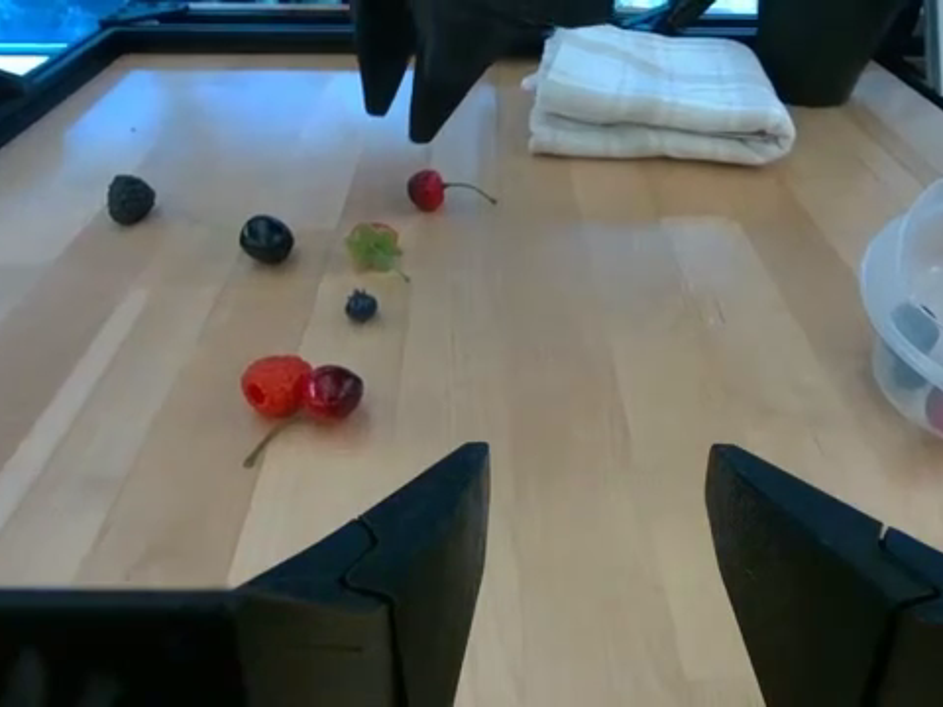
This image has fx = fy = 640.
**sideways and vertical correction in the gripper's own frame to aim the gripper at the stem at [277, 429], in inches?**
Left: 4.5 in and down: 2.1 in

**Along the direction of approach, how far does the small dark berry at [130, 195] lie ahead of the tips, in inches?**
10.3 in

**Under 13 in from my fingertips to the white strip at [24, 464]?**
Yes

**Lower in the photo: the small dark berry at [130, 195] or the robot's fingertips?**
The robot's fingertips

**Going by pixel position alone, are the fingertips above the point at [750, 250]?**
No

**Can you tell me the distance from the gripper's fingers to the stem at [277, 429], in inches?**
7.1 in

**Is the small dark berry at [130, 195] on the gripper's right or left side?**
Left

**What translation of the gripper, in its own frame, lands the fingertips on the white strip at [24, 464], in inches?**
Left: 7.9 in, down: 2.3 in and forward: 4.2 in

